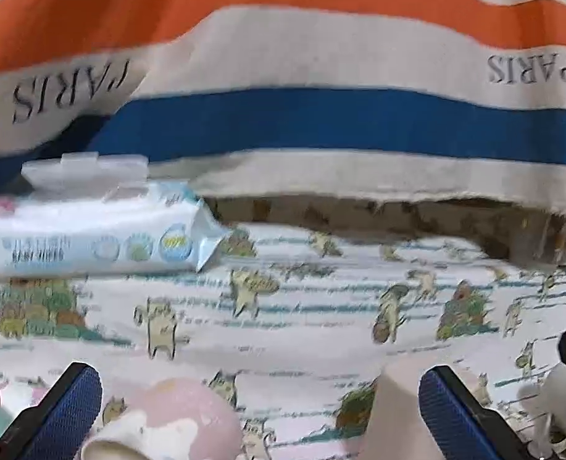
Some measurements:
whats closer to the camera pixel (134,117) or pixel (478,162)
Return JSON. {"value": "pixel (134,117)"}
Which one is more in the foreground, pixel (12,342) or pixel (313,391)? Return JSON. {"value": "pixel (12,342)"}
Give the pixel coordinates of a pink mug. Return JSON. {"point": [167, 453]}
